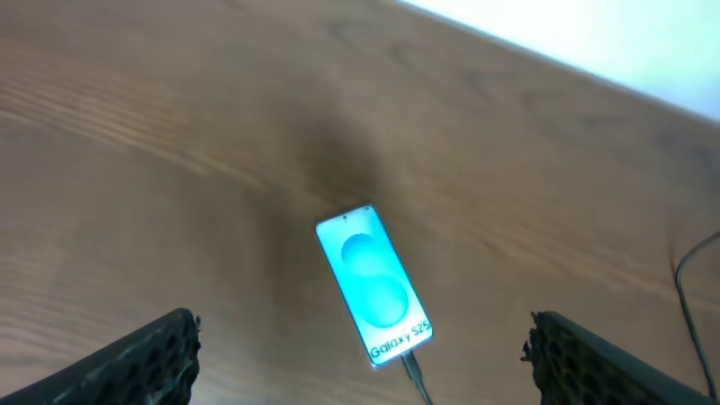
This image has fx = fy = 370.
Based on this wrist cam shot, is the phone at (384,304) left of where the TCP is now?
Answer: Nope.
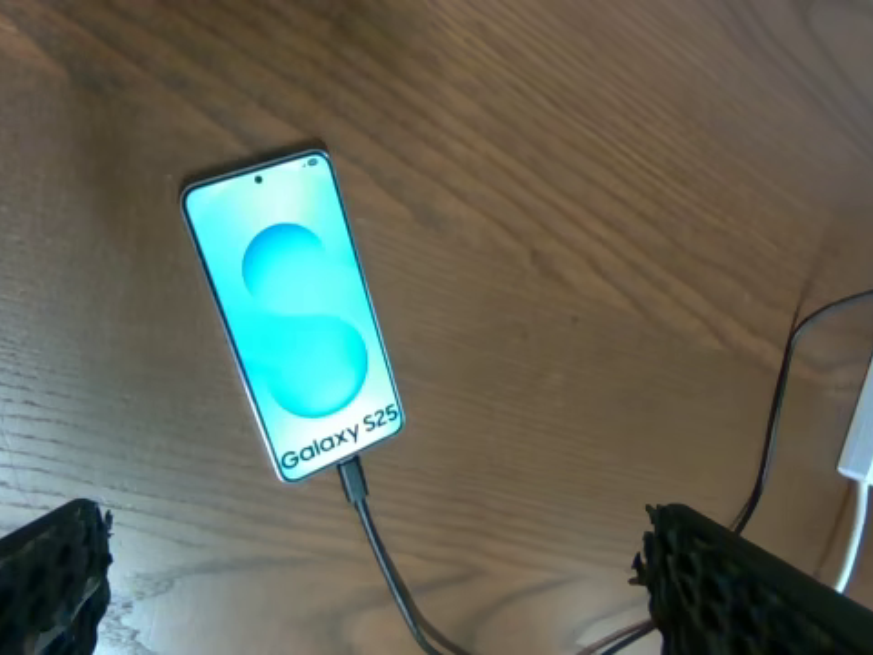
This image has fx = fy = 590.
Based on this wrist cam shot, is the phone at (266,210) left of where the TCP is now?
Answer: Yep.
